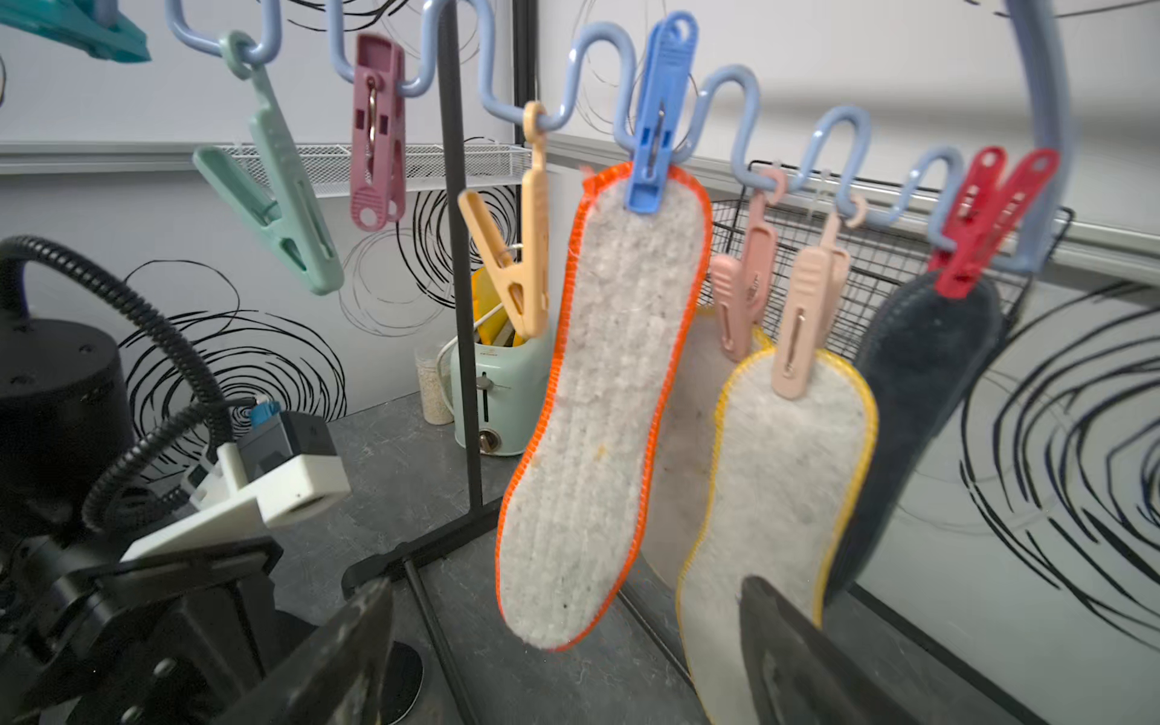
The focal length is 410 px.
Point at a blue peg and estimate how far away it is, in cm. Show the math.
Pixel: (659, 112)
Edges: (638, 109), (681, 115)
Apparent span = sqrt((681 - 638)^2 + (115 - 109)^2) = 43 px
Real span ≈ 1.5 cm
Depth = focal length * real span / apparent span = 410 * 1.5 / 43 = 14.3 cm
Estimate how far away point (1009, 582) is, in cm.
41.2
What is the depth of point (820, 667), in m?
0.068
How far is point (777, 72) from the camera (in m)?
0.444
